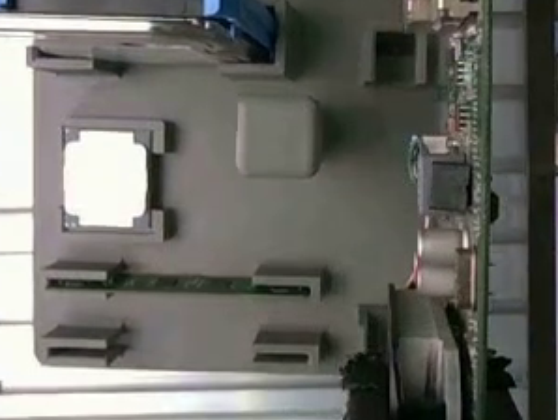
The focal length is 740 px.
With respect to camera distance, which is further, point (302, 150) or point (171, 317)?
point (171, 317)

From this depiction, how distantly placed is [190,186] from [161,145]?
28 millimetres

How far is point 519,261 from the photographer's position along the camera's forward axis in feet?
1.306

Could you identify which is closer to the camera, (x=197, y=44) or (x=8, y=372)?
(x=197, y=44)

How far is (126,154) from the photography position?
400 millimetres

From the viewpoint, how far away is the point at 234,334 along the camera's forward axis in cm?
41.9

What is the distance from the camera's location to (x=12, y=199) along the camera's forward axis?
0.436 meters

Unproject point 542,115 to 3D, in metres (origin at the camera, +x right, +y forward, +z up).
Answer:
(0.138, 0.372, 0.050)

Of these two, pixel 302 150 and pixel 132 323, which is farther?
pixel 132 323

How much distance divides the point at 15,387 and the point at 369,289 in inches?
8.30

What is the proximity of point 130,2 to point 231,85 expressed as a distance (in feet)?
0.490

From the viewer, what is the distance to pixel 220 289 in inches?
15.58

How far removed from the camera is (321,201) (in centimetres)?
40.5

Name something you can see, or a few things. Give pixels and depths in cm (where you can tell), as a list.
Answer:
- processor [109,177]: 40.2 cm
- memory stick [182,280]: 41.0 cm
- gpu [467,182]

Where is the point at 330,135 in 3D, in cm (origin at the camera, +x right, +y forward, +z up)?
(2.8, 40.0, 4.0)

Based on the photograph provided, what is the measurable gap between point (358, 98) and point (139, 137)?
117 millimetres

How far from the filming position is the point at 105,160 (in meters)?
0.401

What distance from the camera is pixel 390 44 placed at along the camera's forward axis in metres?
0.361
